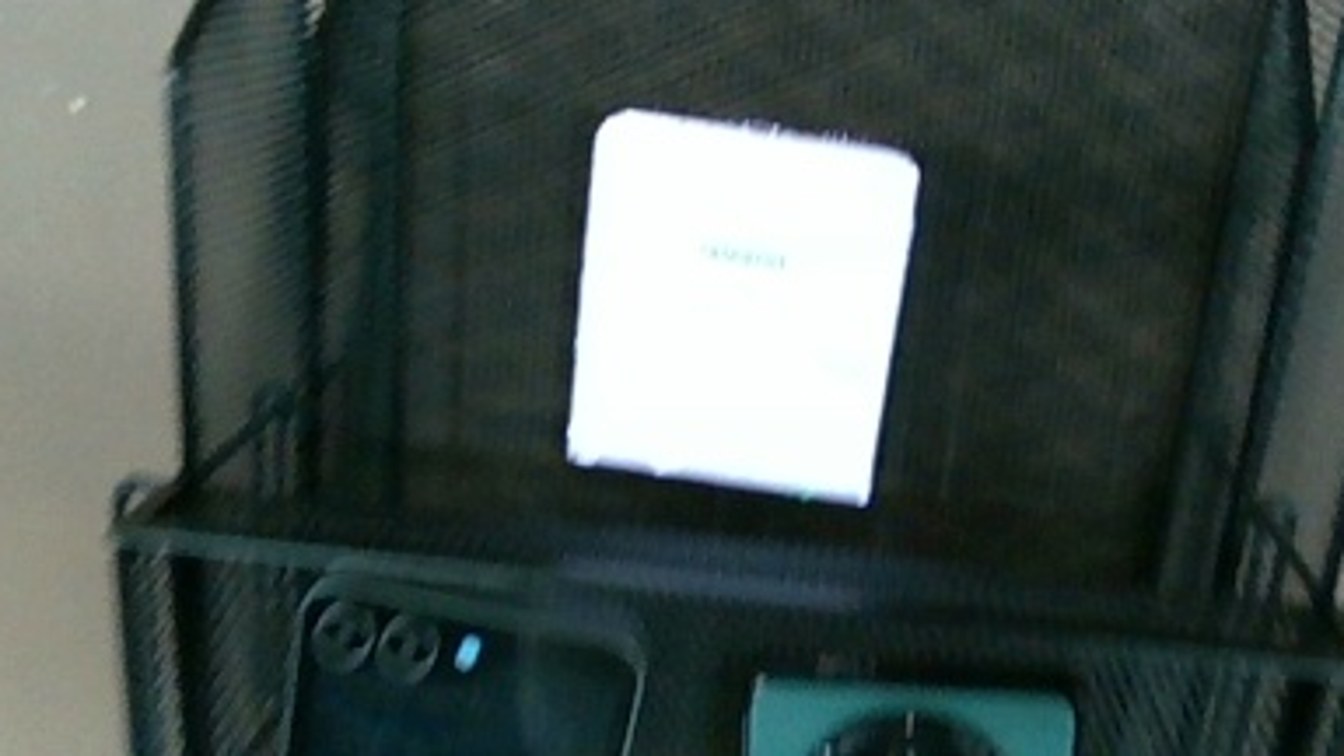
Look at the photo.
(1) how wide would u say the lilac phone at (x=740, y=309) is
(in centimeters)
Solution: approx. 9.4 centimetres
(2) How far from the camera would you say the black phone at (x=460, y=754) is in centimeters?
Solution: approx. 29.4 centimetres
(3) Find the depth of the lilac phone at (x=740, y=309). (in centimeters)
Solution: approx. 39.7 centimetres
